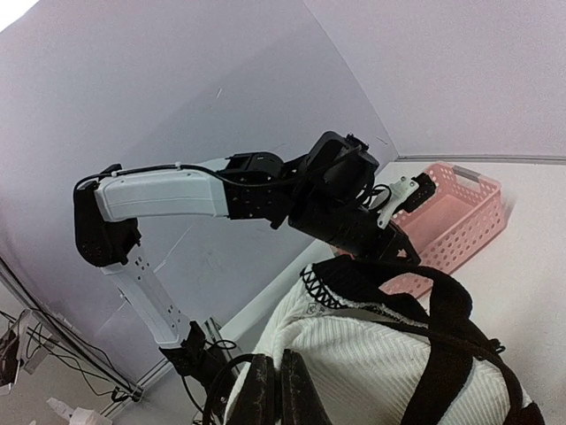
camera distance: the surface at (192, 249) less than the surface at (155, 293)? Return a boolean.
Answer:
false
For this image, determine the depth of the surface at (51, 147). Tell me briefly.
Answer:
55 centimeters, roughly.
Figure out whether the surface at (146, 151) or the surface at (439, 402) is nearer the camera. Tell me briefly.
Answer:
The surface at (439, 402) is closer to the camera.
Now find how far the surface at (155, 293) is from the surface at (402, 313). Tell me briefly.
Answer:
roughly 44 centimeters
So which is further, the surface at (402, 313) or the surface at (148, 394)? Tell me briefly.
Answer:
The surface at (148, 394), it's more distant.
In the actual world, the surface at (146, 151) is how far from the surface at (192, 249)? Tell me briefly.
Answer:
Straight line: 25 centimeters.
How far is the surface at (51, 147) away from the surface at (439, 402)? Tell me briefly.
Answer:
It comes to 76 centimeters.
